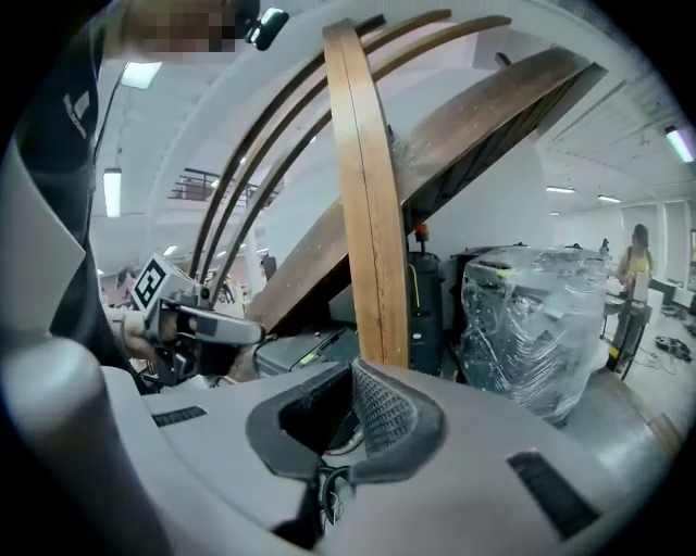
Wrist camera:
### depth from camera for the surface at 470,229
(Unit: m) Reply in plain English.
Maybe 1.58m.

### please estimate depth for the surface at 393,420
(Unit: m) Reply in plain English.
Around 0.07m.

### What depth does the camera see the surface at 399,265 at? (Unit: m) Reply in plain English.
0.43m.

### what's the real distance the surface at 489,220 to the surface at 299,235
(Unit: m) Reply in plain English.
Roughly 2.54m.

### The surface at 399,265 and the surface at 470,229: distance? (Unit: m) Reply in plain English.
Roughly 1.75m.

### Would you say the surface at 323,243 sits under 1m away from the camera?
Yep

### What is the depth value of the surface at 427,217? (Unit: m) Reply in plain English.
Its depth is about 1.63m.

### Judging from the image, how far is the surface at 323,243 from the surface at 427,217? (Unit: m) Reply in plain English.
Roughly 1.45m in a straight line.

